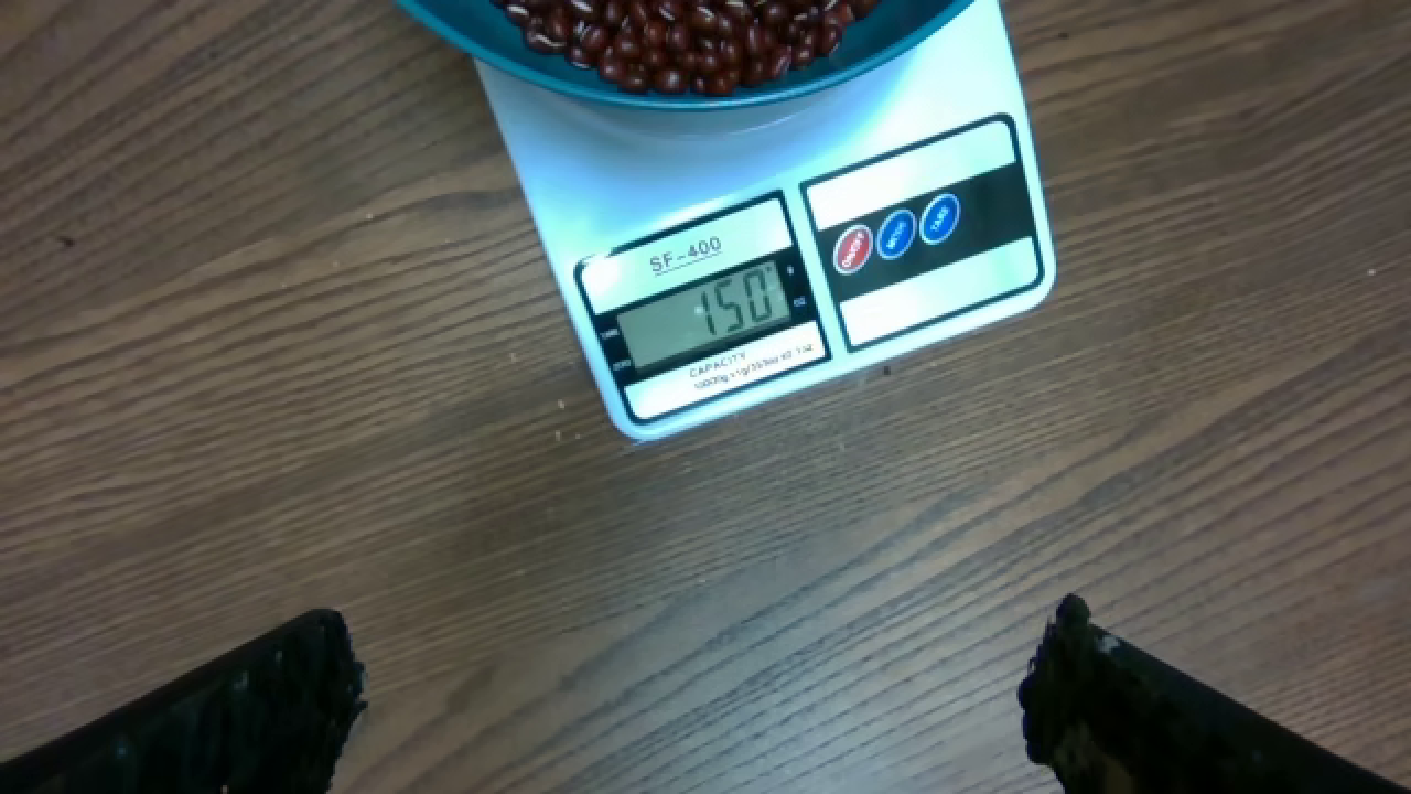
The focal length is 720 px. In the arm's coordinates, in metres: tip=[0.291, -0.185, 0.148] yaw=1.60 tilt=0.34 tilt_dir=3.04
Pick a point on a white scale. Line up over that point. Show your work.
White scale: pixel (790, 239)
Going straight down, the gripper lands at: (686, 441)
Error right in the picture: about 0.032 m
Error up in the picture: about 0.068 m
Picture right, in the arm's axes = (cos(yaw), sin(yaw)) = (cos(1.60), sin(1.60)) = (-0.029, 1.000)
Picture up, in the arm's axes = (-sin(yaw), cos(yaw)) = (-1.000, -0.029)
Move = error right * picture right + error up * picture up = 0.032 * (-0.029, 1.000) + 0.068 * (-1.000, -0.029) = (-0.069, 0.030) m
Goal = tip + move = (0.291, -0.185) + (-0.069, 0.030) = (0.222, -0.155) m
Length of the move = sqrt((-0.069)^2 + 0.030^2) = 0.075 m
Lined up to begin with (within 0.02 m)? 0.075 >= 0.02, so no
